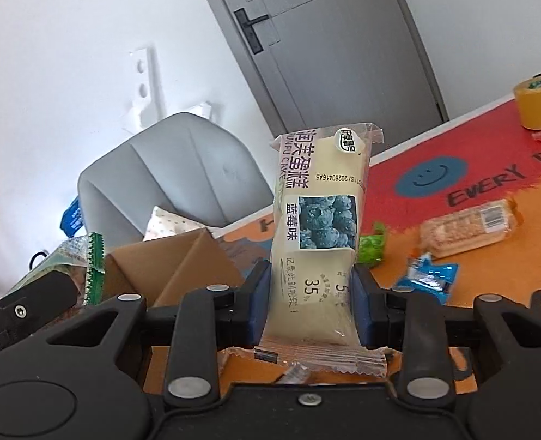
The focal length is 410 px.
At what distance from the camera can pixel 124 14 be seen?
5.397ft

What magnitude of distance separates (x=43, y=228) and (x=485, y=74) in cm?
235.5

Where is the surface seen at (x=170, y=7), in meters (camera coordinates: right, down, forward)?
(-0.480, -0.950, 1.638)

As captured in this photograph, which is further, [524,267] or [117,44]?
[117,44]

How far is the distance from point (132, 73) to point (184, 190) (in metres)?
1.07

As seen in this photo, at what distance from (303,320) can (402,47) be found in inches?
75.10

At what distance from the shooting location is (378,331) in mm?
94

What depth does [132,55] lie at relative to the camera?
172.8 cm

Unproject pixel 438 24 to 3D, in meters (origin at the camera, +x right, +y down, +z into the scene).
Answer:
(0.677, -0.783, 1.411)

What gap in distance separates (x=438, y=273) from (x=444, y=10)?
1.40 m

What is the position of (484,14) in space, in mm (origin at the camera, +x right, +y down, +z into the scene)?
(663, -633, 1026)

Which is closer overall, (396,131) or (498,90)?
(498,90)

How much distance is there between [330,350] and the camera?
0.13 meters

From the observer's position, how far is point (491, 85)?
48.48 inches

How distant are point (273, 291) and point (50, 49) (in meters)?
2.11

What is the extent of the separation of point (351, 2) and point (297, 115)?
1.942 ft

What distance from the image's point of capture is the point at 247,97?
1.82 metres

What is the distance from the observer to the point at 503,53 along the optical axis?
3.392 ft

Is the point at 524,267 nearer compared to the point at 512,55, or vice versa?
the point at 524,267

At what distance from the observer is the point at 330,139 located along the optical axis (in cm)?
14.4

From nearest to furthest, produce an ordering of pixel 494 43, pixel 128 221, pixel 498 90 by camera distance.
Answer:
1. pixel 128 221
2. pixel 494 43
3. pixel 498 90

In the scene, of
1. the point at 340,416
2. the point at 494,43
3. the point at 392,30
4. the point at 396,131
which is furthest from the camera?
the point at 396,131

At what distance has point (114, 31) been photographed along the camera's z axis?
1.68 meters
